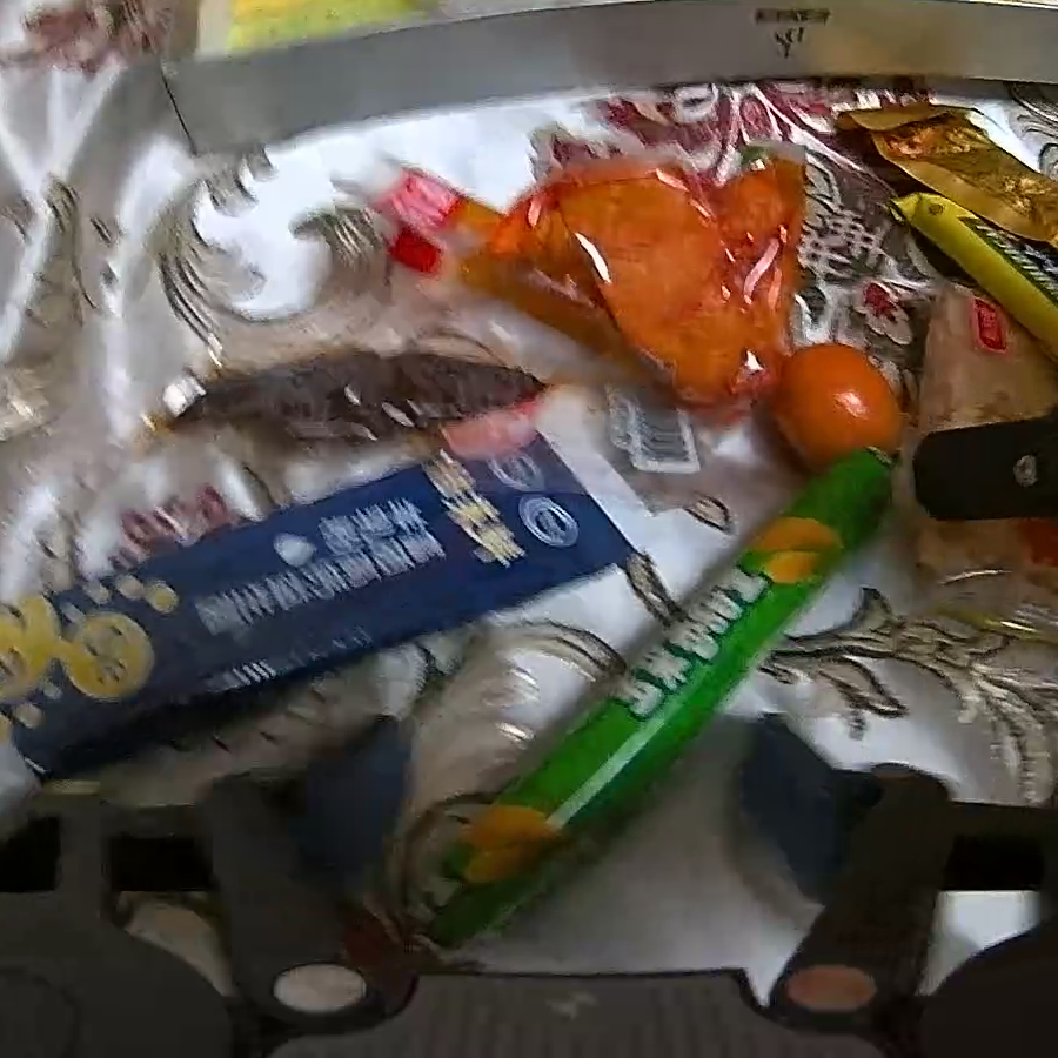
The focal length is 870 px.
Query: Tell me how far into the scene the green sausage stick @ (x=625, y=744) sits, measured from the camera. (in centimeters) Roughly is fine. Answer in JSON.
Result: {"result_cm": 15}
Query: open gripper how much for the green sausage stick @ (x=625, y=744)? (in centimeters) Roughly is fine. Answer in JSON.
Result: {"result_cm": 2}
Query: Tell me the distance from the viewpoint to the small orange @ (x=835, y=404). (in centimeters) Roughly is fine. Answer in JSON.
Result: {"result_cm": 20}
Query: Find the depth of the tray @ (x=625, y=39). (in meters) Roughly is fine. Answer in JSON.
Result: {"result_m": 0.22}
